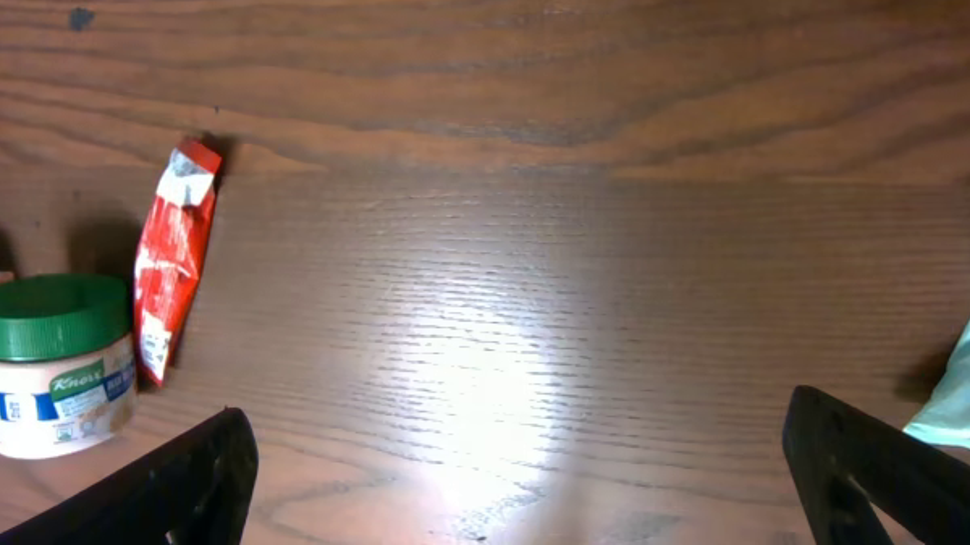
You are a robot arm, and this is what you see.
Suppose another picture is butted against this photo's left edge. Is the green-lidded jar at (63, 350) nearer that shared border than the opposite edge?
Yes
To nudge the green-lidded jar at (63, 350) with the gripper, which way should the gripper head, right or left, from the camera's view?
Left
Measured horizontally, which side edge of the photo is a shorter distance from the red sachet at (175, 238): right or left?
Left
